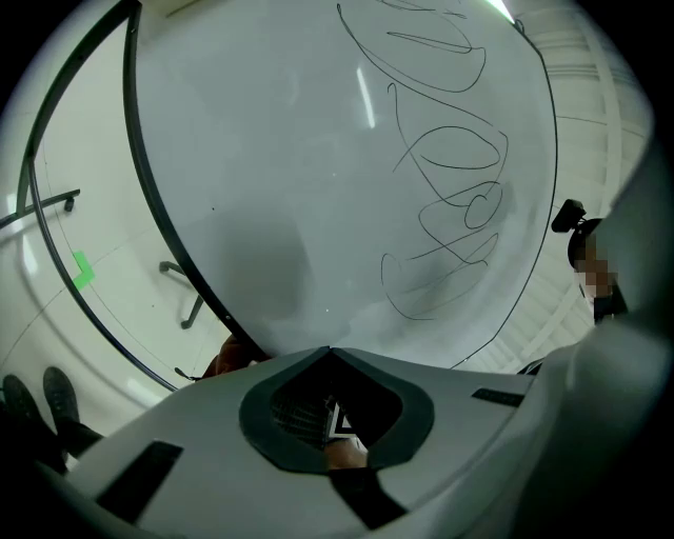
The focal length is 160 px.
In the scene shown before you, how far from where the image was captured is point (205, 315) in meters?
0.977

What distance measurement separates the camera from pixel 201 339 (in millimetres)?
862
